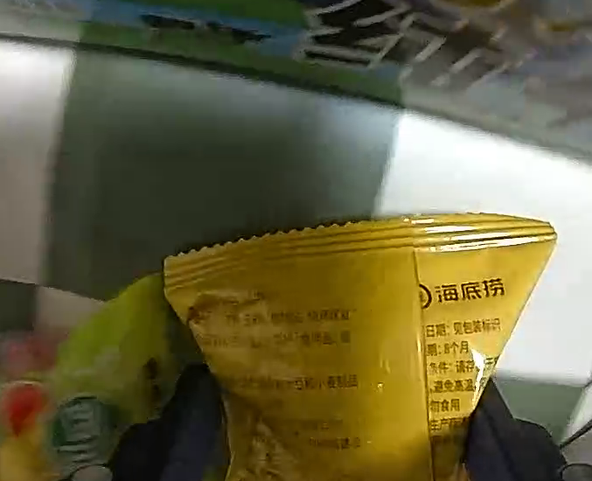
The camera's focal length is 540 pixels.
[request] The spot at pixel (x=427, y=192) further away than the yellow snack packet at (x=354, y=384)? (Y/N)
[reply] Y.
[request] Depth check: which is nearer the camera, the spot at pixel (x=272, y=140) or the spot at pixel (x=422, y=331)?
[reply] The spot at pixel (x=422, y=331).
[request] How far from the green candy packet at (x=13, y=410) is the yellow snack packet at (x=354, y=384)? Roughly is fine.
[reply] Roughly 7 cm.
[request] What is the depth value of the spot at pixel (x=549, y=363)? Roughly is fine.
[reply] Around 13 cm.
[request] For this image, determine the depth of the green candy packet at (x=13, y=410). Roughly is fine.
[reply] I'd say 10 cm.
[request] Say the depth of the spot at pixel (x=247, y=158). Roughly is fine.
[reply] That's 12 cm.
